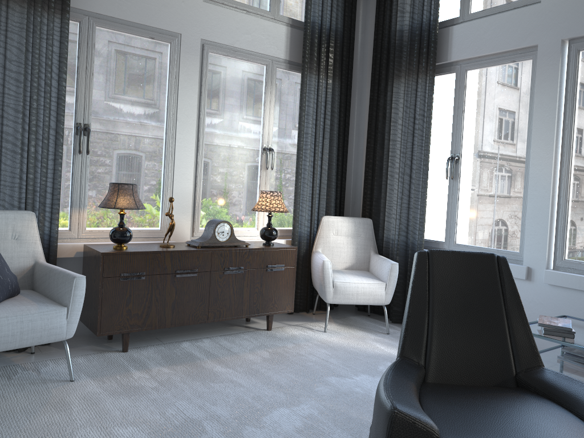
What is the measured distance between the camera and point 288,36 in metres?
4.15

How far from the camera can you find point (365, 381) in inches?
108

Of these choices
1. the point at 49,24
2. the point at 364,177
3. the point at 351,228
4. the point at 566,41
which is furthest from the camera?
the point at 364,177

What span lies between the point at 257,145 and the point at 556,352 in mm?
2499

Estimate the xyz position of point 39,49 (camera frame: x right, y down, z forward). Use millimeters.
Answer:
(-1464, -867, 2931)

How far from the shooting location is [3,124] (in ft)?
9.35

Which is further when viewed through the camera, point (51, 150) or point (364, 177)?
point (364, 177)

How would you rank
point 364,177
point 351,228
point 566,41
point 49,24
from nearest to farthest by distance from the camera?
point 49,24, point 566,41, point 351,228, point 364,177

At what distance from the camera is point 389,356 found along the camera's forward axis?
10.6 ft

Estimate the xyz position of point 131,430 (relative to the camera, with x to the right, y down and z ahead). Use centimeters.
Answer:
(-66, 95, 207)

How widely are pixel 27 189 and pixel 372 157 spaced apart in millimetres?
2672

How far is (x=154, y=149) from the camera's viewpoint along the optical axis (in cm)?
355

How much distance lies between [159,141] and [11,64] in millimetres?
1028

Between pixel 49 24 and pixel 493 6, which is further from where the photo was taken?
pixel 493 6

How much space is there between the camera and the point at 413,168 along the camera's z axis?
4041 millimetres

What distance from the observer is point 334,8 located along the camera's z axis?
167 inches

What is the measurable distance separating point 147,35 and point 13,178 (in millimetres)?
1292

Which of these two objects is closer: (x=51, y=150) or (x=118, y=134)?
(x=51, y=150)

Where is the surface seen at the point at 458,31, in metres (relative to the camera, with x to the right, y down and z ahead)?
(1.27, -1.27, 3.85)

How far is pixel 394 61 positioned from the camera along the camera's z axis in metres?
4.24

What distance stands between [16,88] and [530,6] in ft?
10.8

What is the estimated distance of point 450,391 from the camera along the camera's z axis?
1.78m

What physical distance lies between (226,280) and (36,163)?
1359mm
